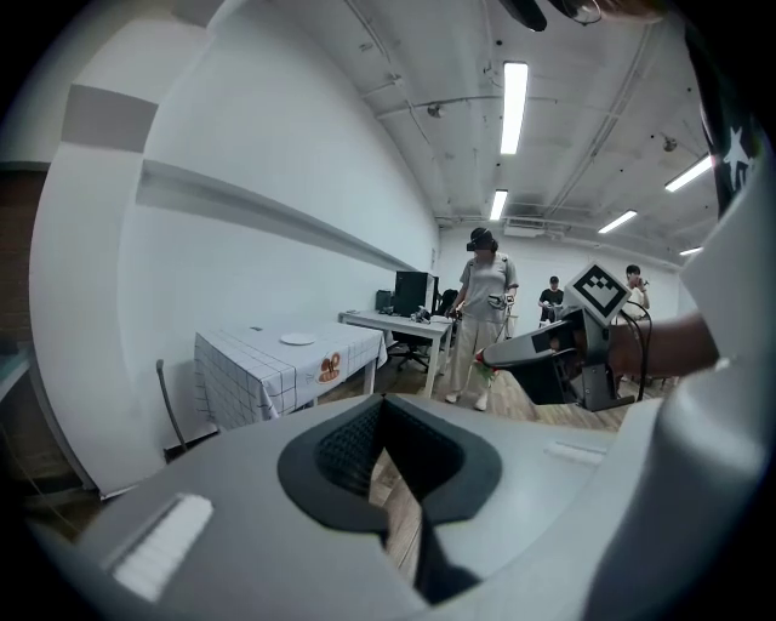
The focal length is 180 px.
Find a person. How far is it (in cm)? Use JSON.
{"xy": [485, 302], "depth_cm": 142.3}
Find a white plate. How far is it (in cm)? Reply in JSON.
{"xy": [296, 340], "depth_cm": 73.5}
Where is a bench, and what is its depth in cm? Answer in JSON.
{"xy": [262, 370], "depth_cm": 44.8}
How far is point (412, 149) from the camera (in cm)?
219.9
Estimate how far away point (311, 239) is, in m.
1.29
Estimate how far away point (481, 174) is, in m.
2.64
